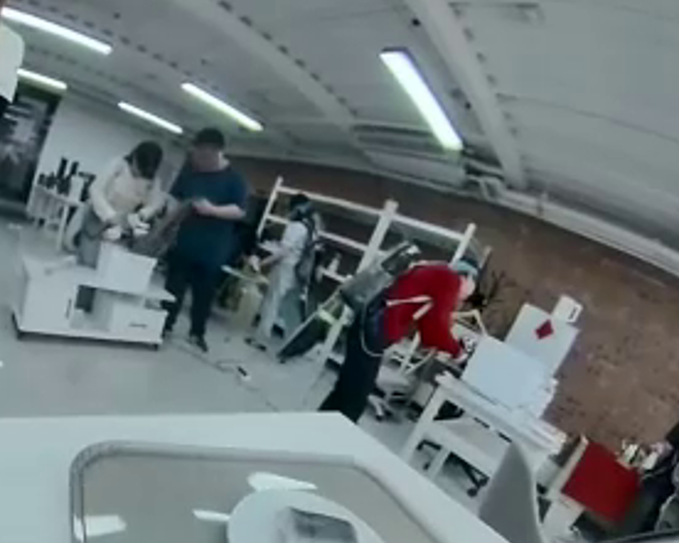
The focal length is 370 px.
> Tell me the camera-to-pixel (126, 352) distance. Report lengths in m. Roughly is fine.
Approx. 2.3 metres.
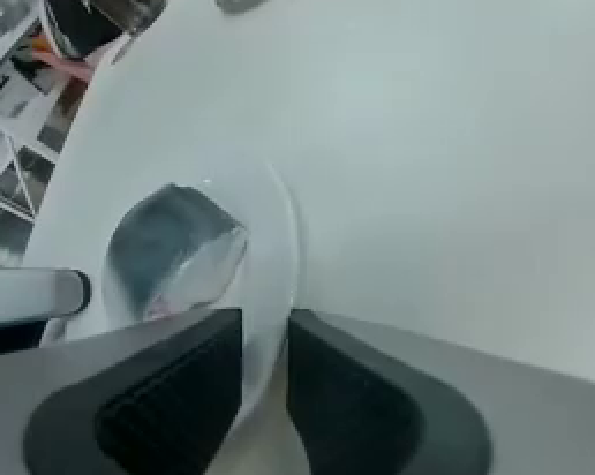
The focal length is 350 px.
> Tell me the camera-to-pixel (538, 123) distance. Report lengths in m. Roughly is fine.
Approx. 0.1 metres.
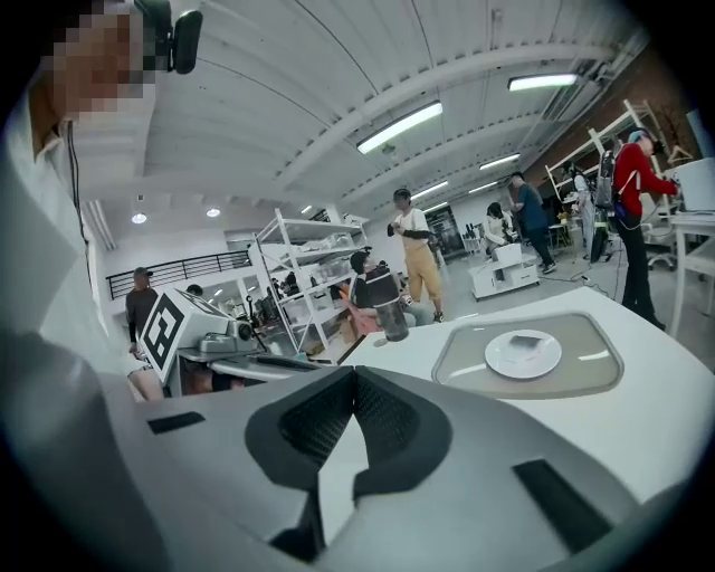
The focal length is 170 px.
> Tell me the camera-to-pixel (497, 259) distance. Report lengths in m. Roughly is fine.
Approx. 2.1 metres.
